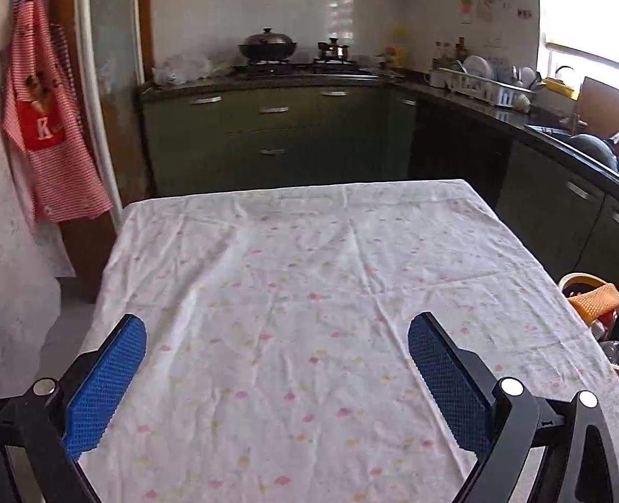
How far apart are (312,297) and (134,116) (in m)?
1.346

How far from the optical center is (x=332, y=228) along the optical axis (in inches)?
18.78

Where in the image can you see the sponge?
(595, 302)

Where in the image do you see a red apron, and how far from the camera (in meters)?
(50, 136), 0.699 meters

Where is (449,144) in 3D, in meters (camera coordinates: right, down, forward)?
(0.605, -0.442, 1.238)

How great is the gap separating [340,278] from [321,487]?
0.241 meters

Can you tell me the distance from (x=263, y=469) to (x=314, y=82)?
161.6cm

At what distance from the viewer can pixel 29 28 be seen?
497mm

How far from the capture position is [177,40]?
1537 millimetres

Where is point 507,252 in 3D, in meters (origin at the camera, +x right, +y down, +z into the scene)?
(0.308, 0.007, 0.437)

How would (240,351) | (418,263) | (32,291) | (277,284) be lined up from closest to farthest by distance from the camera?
(240,351), (277,284), (418,263), (32,291)

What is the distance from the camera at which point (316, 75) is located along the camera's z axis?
1485mm

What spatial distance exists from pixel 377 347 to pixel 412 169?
141.2 centimetres

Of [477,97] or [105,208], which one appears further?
[477,97]

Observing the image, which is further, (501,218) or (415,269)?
(501,218)

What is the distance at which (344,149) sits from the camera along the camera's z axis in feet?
5.626

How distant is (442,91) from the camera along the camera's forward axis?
138.7cm

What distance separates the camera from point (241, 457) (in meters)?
0.211

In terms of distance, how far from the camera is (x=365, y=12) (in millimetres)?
1748

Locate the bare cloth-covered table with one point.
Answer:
[276, 294]
